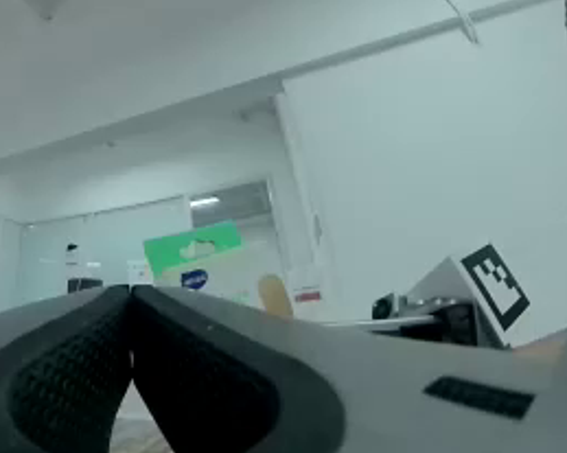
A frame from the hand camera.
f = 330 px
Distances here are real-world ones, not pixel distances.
Euclidean the spot at (141, 147)–the spot at (119, 40)	8.3 feet.
the spot at (141, 147) distance from viewpoint	14.9 feet.
the spot at (351, 14) to the spot at (71, 274) dist	8.3 feet.
measured depth of the spot at (71, 274)	6.1 feet.
